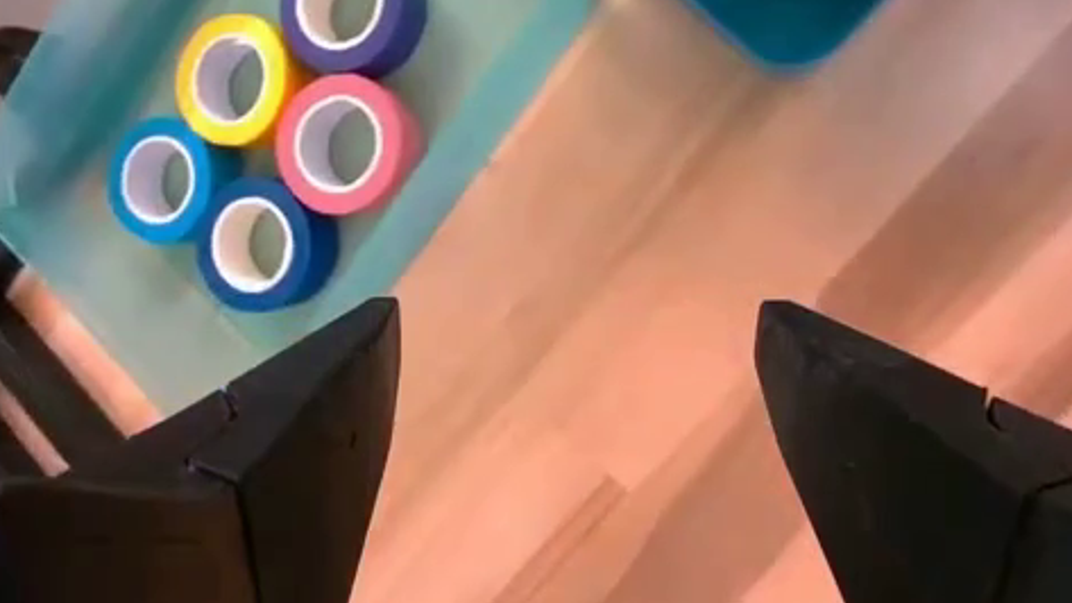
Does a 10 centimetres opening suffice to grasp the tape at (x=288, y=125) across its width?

Yes

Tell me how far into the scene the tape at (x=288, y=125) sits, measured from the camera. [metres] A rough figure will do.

0.33 metres

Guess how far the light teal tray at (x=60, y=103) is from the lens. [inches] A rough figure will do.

14 inches

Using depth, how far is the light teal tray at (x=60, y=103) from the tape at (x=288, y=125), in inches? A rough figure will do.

5 inches

